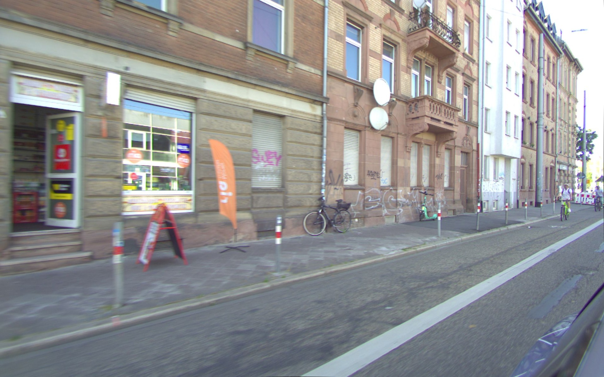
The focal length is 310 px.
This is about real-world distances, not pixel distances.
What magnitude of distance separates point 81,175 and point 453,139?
15.7m

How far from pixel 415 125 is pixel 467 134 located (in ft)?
20.5

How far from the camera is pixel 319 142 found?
956 centimetres

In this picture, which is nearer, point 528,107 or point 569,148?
point 528,107

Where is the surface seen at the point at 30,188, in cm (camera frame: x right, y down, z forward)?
(-586, 8, 683)

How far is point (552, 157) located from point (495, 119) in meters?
15.3

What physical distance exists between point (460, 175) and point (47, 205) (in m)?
16.8

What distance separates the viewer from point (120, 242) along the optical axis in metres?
6.05

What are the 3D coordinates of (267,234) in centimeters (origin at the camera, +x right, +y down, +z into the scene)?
(-83, 129, 843)

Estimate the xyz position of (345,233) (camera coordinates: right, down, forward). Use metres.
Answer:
(1.44, 1.41, 9.37)

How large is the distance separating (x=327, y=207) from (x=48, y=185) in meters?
7.26

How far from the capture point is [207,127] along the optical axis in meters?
7.23

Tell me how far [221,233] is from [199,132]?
2322mm

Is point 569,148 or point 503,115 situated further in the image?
point 569,148

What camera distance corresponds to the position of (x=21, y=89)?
5.39 meters

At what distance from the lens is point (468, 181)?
17625 millimetres

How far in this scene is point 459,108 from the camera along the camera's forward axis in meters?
16.1

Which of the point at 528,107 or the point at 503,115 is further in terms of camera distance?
the point at 528,107

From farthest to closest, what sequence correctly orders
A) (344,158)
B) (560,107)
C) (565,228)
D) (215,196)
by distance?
(560,107), (565,228), (344,158), (215,196)

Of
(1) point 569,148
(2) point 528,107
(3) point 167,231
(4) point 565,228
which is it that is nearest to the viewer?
(3) point 167,231

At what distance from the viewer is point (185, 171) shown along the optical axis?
7557 mm

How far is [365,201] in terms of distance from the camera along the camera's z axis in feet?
36.5

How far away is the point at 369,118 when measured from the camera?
1124cm
